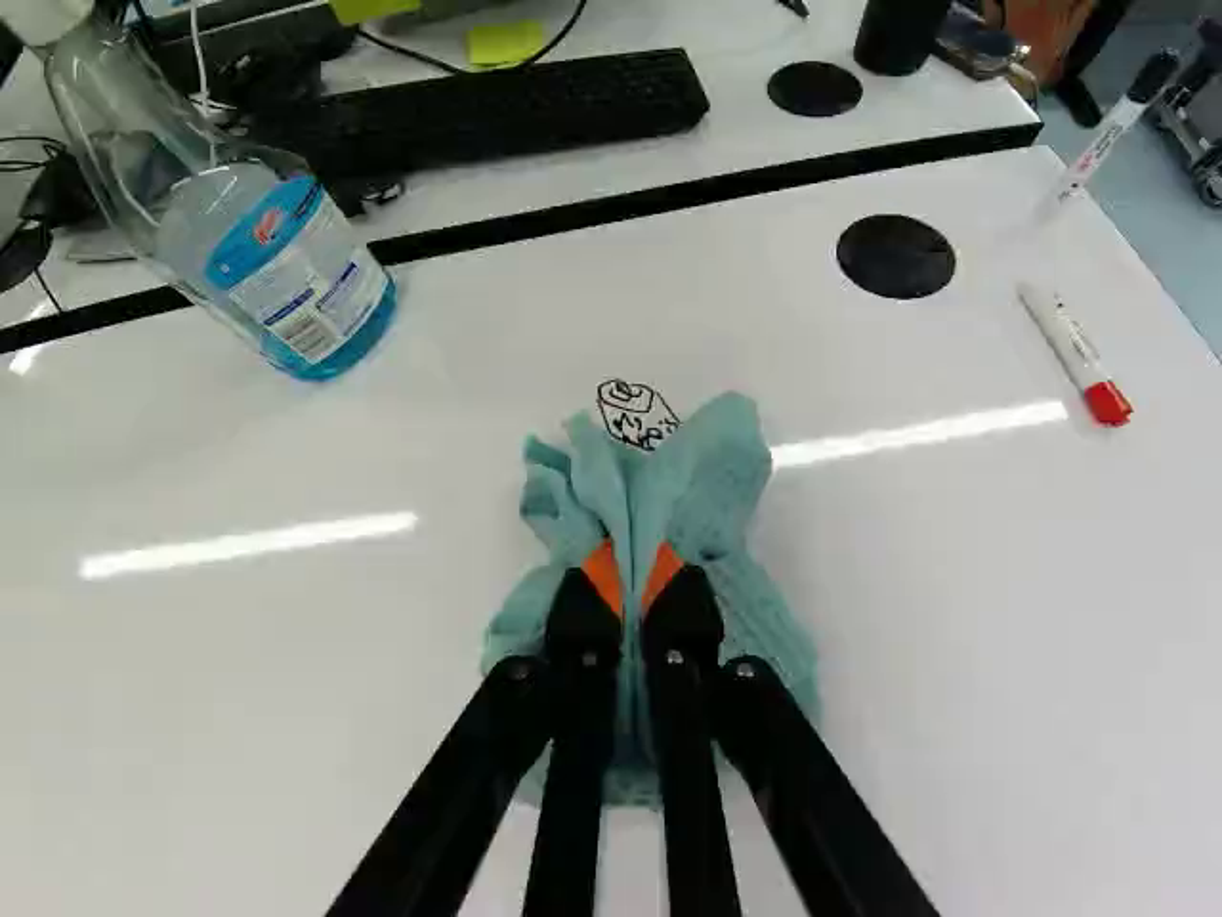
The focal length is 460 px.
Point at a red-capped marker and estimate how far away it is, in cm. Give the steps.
Location: (1058, 325)
Endpoints: (1035, 287), (1121, 425)
Span in the image = sqrt((1121 - 1035)**2 + (425 - 287)**2) = 163 px
True span ~ 11.3 cm
Distance = focal length * true span / span in the image = 460 * 11.3 / 163 = 31.9 cm
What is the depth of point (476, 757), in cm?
10.1
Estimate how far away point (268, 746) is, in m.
0.260
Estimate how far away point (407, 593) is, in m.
0.289
